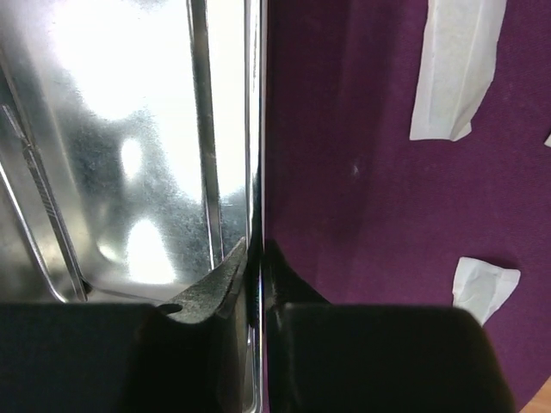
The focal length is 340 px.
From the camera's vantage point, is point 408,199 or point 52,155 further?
point 52,155

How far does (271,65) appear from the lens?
0.122m

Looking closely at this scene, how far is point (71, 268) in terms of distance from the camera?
0.690 feet

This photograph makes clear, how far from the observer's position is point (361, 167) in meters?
0.132

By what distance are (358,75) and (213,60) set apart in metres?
0.055

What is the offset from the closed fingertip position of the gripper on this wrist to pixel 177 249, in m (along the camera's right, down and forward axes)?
(-0.046, 0.005, 0.034)

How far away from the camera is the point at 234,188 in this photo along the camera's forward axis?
155mm

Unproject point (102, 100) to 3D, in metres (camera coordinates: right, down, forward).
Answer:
(-0.076, -0.046, 0.147)

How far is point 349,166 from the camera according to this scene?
0.133 m

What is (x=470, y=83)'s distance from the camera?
10.7cm

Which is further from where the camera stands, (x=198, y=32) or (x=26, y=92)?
(x=26, y=92)

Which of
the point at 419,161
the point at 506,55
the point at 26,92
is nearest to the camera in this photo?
the point at 506,55

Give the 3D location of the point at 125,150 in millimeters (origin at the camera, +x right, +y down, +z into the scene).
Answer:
(-70, -26, 158)

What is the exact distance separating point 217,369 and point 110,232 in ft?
0.479

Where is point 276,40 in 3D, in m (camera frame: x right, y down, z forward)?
(0.001, -0.058, 0.117)

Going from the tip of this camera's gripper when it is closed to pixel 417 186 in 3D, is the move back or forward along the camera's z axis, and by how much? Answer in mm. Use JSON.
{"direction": "back", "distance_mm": 19}

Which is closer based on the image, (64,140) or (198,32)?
(198,32)

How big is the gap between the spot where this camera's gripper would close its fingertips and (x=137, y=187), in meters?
0.070

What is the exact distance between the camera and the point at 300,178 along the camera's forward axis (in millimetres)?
141

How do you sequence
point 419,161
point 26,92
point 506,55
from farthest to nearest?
point 26,92 → point 419,161 → point 506,55

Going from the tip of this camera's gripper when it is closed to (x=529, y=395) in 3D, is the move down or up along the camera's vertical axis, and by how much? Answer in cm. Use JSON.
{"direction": "down", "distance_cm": 7.6}

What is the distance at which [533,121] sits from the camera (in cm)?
11.1

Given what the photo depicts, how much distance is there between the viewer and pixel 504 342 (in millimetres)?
156

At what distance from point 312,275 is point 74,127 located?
0.441 ft

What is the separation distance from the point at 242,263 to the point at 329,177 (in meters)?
0.051

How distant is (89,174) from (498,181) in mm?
183

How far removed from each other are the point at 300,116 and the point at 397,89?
3.5 cm
